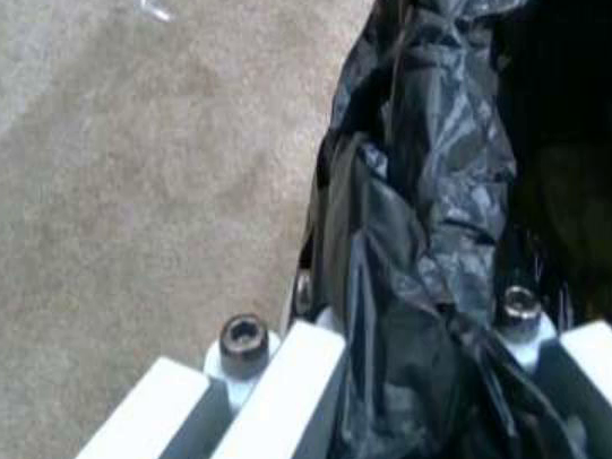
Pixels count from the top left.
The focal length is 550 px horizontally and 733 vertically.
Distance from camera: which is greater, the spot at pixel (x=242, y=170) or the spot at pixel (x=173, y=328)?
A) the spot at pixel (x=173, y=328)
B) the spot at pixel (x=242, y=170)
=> B) the spot at pixel (x=242, y=170)
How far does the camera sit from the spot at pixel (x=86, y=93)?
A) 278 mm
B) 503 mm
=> B) 503 mm
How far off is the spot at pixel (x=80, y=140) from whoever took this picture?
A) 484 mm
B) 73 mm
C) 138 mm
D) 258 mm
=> A) 484 mm
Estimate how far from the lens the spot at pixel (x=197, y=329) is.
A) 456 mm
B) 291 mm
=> A) 456 mm
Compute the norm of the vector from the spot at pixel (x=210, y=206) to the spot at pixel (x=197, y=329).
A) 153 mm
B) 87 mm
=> B) 87 mm
